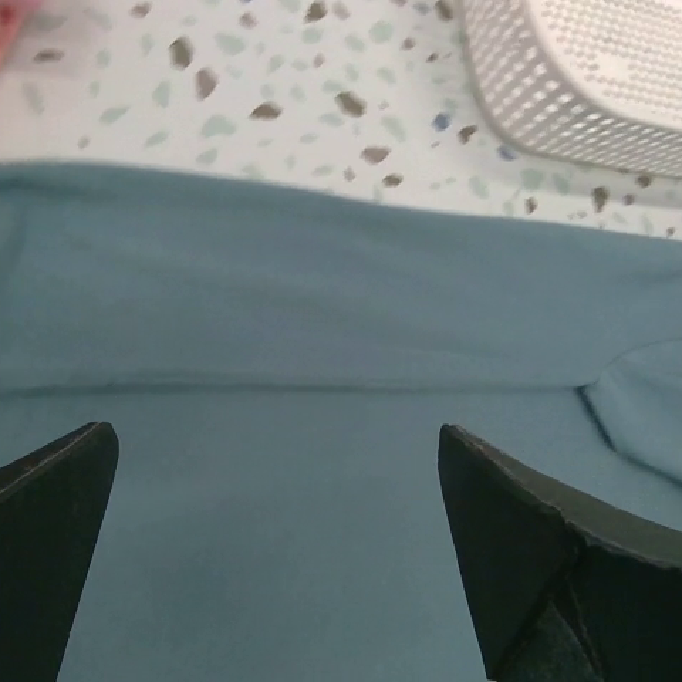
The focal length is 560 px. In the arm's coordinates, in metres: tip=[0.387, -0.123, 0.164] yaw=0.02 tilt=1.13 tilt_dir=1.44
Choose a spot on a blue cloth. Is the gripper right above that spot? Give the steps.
Blue cloth: at (276, 344)
Going straight down, the gripper lands at: (194, 464)
Gap right in the picture ~ 0.041 m
Gap up in the picture ~ 0.067 m
Picture right, in the arm's axes = (cos(yaw), sin(yaw)) = (cos(0.02), sin(0.02)) = (1.000, 0.020)
Picture up, in the arm's axes = (-sin(yaw), cos(yaw)) = (-0.020, 1.000)
Move = gap right * picture right + gap up * picture up = 0.041 * (1.000, 0.020) + 0.067 * (-0.020, 1.000) = (0.040, 0.068) m
Goal = tip + move = (0.387, -0.123) + (0.040, 0.068) = (0.427, -0.055) m
Length of the move = sqrt(0.040**2 + 0.068**2) = 0.079 m
Lined up (within 0.02 m)? 0.079 >= 0.02, so no
